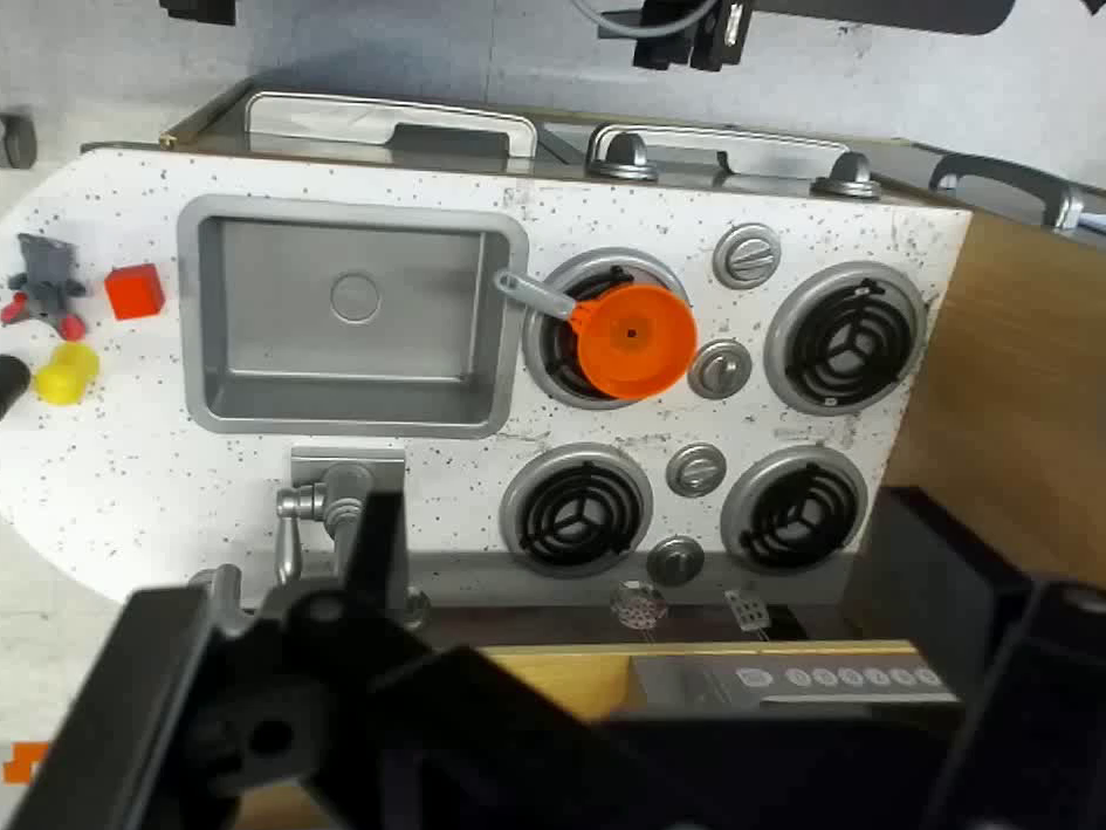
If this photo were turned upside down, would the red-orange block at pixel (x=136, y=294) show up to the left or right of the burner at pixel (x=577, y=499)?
Right.

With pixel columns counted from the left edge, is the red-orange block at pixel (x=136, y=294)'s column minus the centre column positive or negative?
Negative.

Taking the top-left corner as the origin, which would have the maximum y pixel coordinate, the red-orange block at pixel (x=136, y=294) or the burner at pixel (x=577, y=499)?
The burner.

